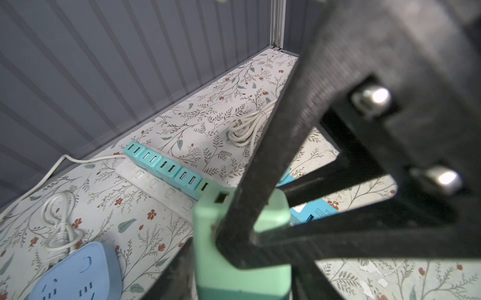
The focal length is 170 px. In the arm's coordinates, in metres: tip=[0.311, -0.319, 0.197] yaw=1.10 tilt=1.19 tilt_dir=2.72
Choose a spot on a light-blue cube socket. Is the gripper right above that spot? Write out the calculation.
Light-blue cube socket: at (188, 179)
Where the gripper would land: (239, 247)
Gap right in the picture ≈ -0.091 m
Gap up in the picture ≈ 0.112 m
Picture right, in the arm's axes = (cos(yaw), sin(yaw)) = (cos(1.10), sin(1.10)) = (0.454, 0.891)
Picture up, in the arm's axes = (-sin(yaw), cos(yaw)) = (-0.891, 0.454)
Move = gap right * picture right + gap up * picture up = -0.091 * (0.454, 0.891) + 0.112 * (-0.891, 0.454) = (-0.141, -0.030) m
Target = tip + move = (0.311, -0.319) + (-0.141, -0.030) = (0.170, -0.349) m
Length of the move = sqrt((-0.141)^2 + (-0.030)^2) = 0.144 m
Lined up (within 0.02 m)? 0.144 >= 0.02, so no
